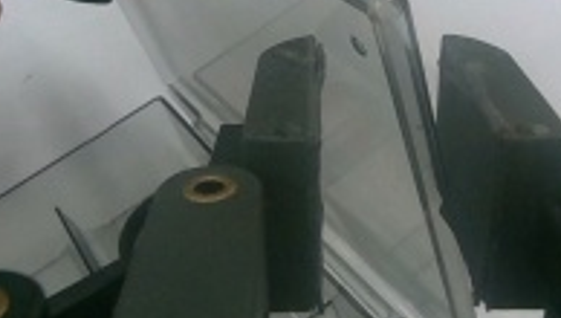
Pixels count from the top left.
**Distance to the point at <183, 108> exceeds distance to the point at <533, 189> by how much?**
0.188 m.

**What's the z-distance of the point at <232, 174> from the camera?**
0.073 m.

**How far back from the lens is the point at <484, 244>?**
0.079 m.

